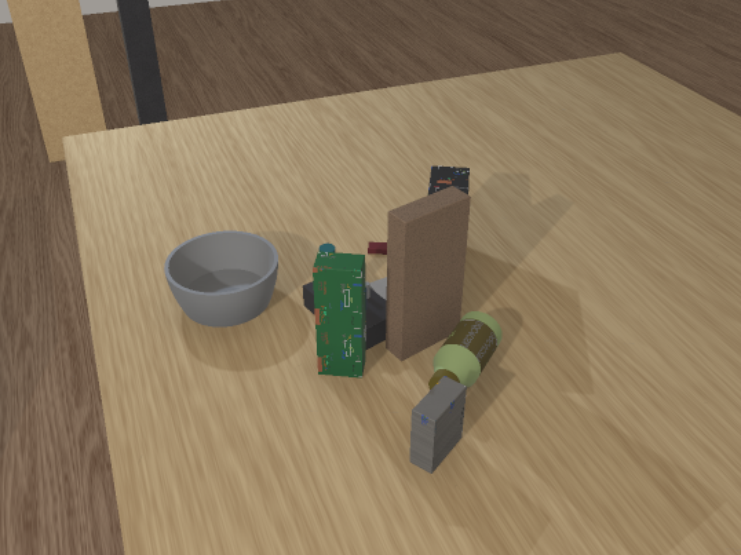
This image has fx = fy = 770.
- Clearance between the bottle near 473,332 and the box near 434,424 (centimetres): 2.7
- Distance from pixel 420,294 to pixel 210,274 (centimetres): 30.0
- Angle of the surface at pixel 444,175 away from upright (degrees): 90
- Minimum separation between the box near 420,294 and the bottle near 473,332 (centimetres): 1.1
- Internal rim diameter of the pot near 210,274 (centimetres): 12.4
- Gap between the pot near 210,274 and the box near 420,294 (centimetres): 14.7
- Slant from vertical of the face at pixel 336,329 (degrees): 0
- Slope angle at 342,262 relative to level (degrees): 1
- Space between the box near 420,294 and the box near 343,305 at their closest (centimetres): 2.9
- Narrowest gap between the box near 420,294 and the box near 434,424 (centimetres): 10.3
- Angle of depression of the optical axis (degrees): 36
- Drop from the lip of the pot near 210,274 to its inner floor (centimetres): 4.8
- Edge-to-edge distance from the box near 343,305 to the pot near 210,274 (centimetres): 9.5
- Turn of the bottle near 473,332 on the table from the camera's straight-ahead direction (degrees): 29
